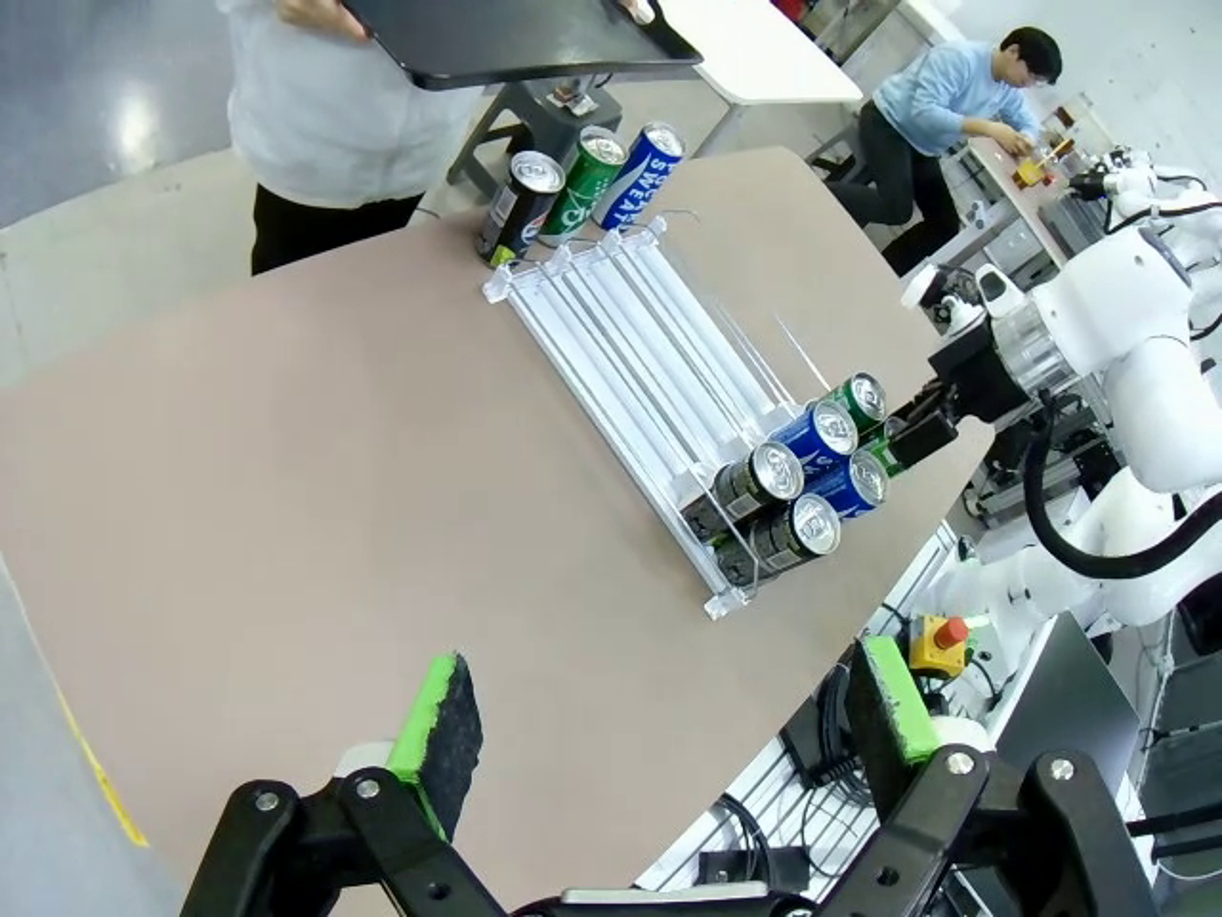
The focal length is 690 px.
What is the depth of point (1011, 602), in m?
0.87
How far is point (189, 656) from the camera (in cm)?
40.8
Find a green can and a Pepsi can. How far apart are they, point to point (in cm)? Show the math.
Green can: pixel (600, 151), depth ≈ 60.1 cm
Pepsi can: pixel (854, 486), depth ≈ 56.5 cm
Difference across the image ≈ 37.9 cm
Depth difference = 60.1 − 56.5 = 3.6 cm
Straight-line distance = √(difference across the image² + depth difference²) = √(37.9² + 3.6²) = 38.1 cm
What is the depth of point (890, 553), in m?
0.77
